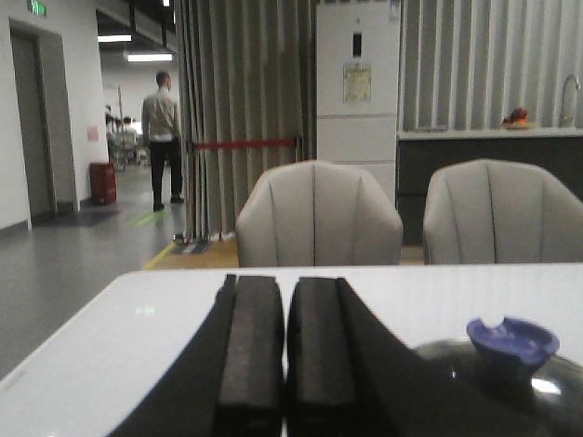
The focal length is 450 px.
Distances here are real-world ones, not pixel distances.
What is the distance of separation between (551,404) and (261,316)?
30.5cm

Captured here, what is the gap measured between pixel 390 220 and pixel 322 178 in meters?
0.257

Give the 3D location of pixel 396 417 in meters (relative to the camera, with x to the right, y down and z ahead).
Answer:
(0.016, 0.030, 0.070)

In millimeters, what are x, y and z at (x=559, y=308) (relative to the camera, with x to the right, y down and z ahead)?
(413, 138, 716)

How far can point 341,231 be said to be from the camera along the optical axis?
1369 mm

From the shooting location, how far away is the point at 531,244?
1.319m

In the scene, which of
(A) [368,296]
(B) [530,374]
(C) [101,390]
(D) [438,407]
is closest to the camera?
(D) [438,407]

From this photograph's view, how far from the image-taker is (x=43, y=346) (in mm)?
598

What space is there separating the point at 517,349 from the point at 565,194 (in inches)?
44.89

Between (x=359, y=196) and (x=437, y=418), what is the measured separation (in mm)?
1300

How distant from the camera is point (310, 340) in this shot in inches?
3.77

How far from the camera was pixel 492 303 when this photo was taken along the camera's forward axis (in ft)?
2.419

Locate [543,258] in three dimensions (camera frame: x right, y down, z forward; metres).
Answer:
(0.712, 0.114, 1.307)

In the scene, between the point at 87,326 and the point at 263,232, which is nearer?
the point at 87,326

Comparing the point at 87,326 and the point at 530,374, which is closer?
the point at 530,374

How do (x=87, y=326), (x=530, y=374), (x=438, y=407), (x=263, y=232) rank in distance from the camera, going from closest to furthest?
(x=438, y=407)
(x=530, y=374)
(x=87, y=326)
(x=263, y=232)

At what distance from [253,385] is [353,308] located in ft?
0.101

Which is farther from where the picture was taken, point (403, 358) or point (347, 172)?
point (347, 172)

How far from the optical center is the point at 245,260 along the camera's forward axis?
1.293 metres

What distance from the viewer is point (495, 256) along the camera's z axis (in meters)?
1.353

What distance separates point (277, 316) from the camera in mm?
103

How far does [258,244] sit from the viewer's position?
1.300 meters

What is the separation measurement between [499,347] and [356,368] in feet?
0.898
